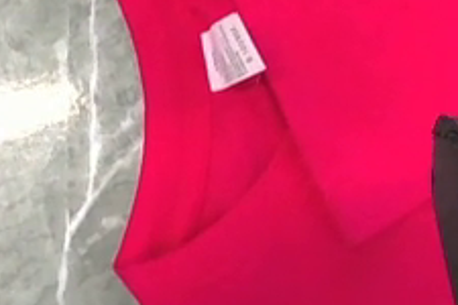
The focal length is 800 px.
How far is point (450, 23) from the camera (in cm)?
34.8
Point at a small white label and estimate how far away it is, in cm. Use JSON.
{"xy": [233, 62], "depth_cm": 31.3}
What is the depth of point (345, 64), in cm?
33.8
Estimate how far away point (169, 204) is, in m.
0.321
